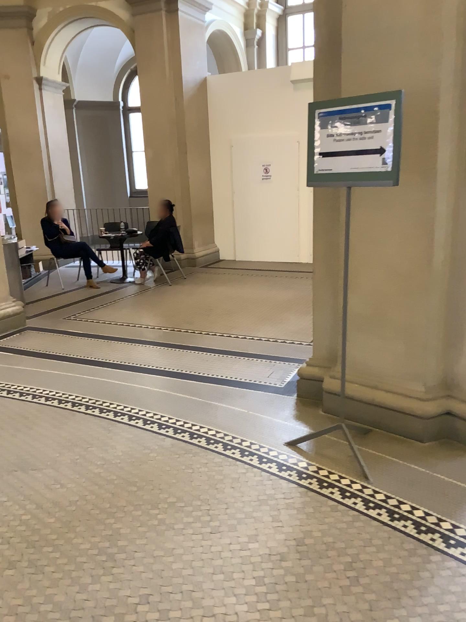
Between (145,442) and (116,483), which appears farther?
(145,442)

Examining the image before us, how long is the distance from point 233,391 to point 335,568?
1.79m

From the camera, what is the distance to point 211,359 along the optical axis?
4355mm

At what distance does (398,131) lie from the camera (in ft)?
7.52

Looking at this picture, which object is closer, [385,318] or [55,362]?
[385,318]

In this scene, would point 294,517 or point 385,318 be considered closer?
point 294,517

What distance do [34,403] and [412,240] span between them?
273cm

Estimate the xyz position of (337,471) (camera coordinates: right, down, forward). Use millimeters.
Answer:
(527, 826, 2637)

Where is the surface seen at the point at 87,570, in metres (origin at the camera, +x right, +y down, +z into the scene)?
(-0.58, 1.03, 2.04)

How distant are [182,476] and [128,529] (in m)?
0.44

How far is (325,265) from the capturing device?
3.24 metres

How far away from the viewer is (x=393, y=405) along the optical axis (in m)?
3.00

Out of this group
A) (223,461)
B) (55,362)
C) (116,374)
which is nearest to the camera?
(223,461)

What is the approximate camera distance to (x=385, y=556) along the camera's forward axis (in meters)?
2.06

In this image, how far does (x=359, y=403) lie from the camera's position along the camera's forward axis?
3.13 meters

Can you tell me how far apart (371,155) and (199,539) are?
6.10 feet

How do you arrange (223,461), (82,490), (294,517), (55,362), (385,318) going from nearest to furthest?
(294,517) < (82,490) < (223,461) < (385,318) < (55,362)

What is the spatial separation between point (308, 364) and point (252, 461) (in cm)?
101

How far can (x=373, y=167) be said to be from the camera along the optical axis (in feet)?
7.79

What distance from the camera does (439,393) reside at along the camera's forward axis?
9.52 ft

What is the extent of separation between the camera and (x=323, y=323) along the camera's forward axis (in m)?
3.40

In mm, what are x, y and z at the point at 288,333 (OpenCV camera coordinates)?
(508, 219, 4789)

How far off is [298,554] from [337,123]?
1.91 m
